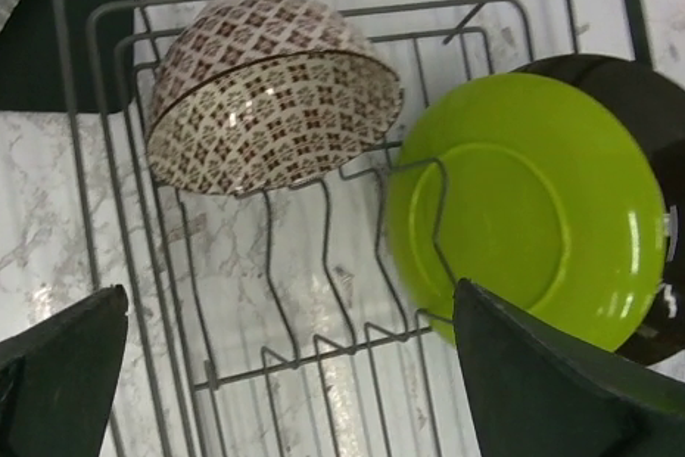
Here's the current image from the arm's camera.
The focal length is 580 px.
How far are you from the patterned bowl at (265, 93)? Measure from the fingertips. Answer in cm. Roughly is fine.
about 18 cm
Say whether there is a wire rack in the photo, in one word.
Yes
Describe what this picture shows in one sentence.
A wire dish rack on a marbled white surface holds a patterned bowl, a bright green plate and a dark dish, with dark gripper fingers at the bottom edge.
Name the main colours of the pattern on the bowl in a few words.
Brown and cream
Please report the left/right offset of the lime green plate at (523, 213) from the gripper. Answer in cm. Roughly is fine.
right 10 cm
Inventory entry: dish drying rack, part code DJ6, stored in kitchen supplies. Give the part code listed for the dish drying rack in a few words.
DJ6
